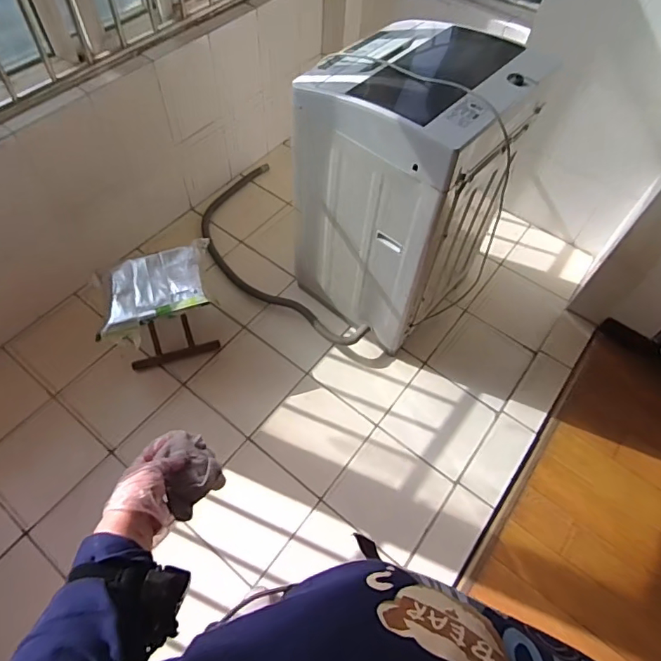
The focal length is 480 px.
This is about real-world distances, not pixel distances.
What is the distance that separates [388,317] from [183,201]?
105.3cm

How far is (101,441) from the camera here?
5.034ft

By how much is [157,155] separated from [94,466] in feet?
3.725

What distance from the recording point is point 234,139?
2091mm

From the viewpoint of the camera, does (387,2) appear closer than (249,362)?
No

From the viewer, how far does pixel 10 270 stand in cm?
159.8

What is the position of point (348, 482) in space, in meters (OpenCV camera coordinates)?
(0.056, 0.472, 1.517)

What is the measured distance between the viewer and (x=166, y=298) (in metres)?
1.513

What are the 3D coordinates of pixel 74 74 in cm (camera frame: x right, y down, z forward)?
(-77.1, -77.1, 142.6)

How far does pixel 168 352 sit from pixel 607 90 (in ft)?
5.754

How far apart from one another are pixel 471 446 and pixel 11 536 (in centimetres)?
141.6

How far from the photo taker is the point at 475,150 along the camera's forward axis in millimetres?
1084

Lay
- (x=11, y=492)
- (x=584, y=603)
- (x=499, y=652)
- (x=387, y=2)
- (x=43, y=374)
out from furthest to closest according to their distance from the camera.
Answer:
1. (x=387, y=2)
2. (x=43, y=374)
3. (x=11, y=492)
4. (x=584, y=603)
5. (x=499, y=652)

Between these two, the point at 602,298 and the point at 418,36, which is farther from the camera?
the point at 602,298

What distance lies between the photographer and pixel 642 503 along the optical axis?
147.2cm

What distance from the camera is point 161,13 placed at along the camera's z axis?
1538 millimetres

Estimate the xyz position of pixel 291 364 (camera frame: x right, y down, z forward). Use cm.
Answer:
(-13.7, 12.0, 170.8)

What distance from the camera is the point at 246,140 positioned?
215.7 centimetres

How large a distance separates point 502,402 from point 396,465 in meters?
0.436

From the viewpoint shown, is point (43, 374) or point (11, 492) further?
point (43, 374)

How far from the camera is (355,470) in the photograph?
1.531 metres

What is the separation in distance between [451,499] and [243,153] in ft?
5.499

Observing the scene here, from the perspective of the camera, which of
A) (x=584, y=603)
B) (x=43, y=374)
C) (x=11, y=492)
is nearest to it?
(x=584, y=603)
